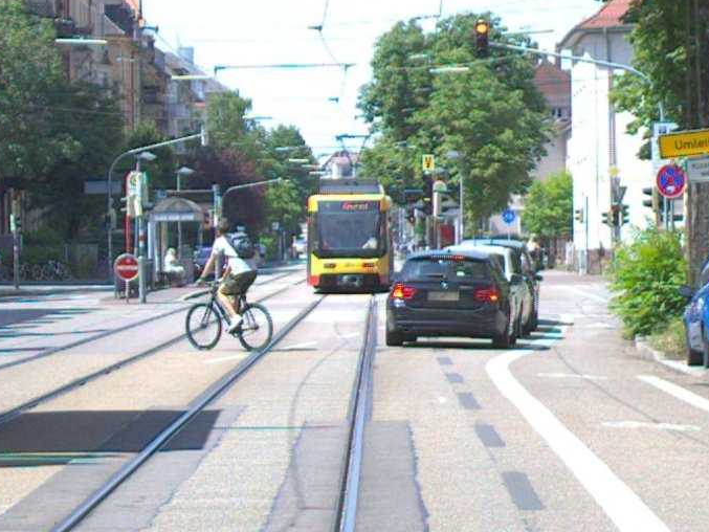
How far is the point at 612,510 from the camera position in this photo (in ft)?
62.7

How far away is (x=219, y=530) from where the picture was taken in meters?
18.0

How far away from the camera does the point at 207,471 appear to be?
22562mm

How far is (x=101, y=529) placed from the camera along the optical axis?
1809cm

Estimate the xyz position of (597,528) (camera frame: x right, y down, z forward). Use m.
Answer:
(1.24, 1.33, 18.29)

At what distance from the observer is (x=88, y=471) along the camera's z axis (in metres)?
22.5

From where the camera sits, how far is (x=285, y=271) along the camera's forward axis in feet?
163

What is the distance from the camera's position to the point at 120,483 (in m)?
21.5

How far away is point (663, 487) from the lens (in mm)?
20908

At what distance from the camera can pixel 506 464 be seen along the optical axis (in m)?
23.0
